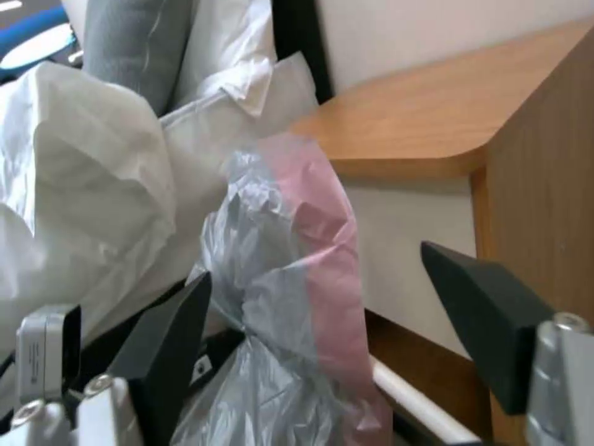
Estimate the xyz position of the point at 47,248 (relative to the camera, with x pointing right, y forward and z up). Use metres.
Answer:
(-0.322, 0.384, -0.023)

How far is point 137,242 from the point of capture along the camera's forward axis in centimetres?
44.3

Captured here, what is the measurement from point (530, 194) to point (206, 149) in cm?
47.3

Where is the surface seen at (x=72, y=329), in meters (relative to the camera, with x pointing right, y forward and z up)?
(-0.150, 0.199, -0.053)

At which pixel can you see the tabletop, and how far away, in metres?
[421, 118], 0.294 metres

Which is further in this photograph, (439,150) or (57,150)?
(57,150)

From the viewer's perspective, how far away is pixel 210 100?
0.561m

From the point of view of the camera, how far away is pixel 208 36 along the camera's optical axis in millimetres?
627

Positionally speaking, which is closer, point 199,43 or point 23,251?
point 23,251

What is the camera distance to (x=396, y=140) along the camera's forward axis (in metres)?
0.268

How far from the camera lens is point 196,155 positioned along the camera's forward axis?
1.749 feet

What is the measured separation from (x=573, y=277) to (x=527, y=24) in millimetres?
264

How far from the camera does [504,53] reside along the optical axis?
0.376m

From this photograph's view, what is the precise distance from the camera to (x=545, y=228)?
0.293 m

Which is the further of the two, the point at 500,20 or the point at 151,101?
the point at 151,101

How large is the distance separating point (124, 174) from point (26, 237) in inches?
5.21

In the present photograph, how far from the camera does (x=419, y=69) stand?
1.674ft

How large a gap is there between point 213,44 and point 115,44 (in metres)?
0.180
